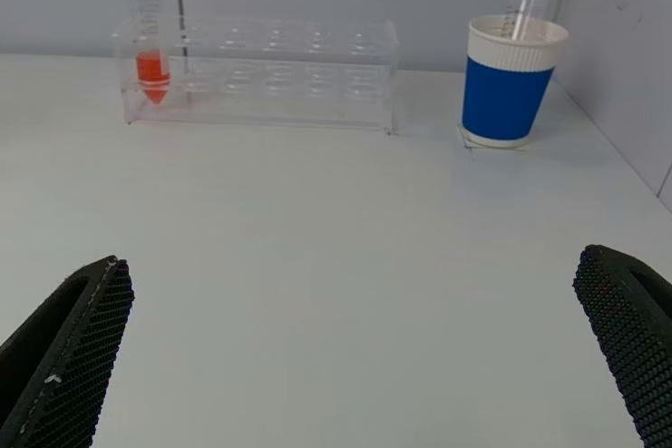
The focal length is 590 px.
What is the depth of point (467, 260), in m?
0.371
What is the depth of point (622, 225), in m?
0.414
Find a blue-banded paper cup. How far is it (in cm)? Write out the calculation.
Location: (511, 63)
Opposite edges: (507, 147), (518, 40)
Size in pixels = √((518 - 507)² + (147 - 40)²) = 108 px
Real size ≈ 8.9 cm
Distance from the camera = focal length × real size / size in pixels = 590 × 8.9 / 108 = 48.6 cm
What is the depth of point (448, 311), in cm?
33.2
